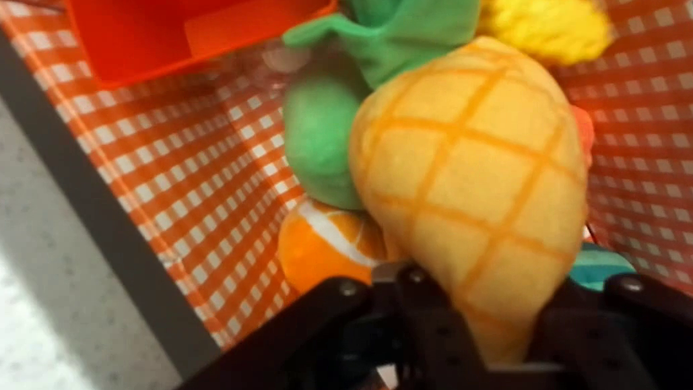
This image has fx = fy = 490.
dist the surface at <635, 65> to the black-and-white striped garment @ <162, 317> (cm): no black-and-white striped garment visible
which farther the orange slice vs the surface at <539, 271>: orange slice
camera-to-surface at <125, 70> distance (cm): 15.7
the surface at <87, 243> camera distance (cm): 11.7
